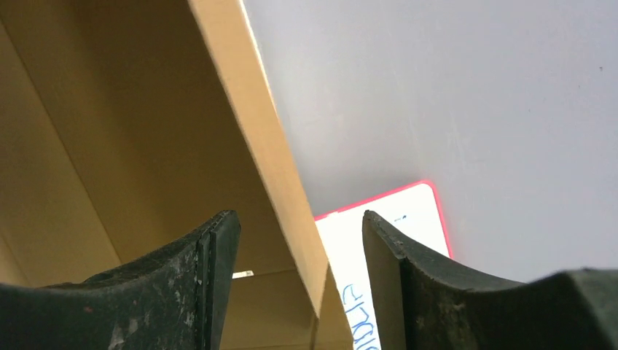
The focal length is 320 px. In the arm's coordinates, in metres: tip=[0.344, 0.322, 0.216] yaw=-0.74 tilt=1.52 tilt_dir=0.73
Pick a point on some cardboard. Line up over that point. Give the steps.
Cardboard: at (144, 145)
Where the gripper would land: (281, 221)
Gap right in the picture ≈ -0.014 m
Gap up in the picture ≈ 0.076 m
Picture right, in the arm's axes = (cos(yaw), sin(yaw)) = (cos(-0.74), sin(-0.74)) = (0.738, -0.674)
Picture up, in the arm's axes = (-sin(yaw), cos(yaw)) = (0.674, 0.738)
Move = gap right × picture right + gap up × picture up = -0.014 × (0.738, -0.674) + 0.076 × (0.674, 0.738) = (0.041, 0.066) m
New position = tip + move = (0.344, 0.322) + (0.041, 0.066) = (0.385, 0.388) m
Length of the move = √(0.041² + 0.066²) = 0.078 m
Lined up already (within 0.02 m)? 0.078 ≥ 0.02, so no
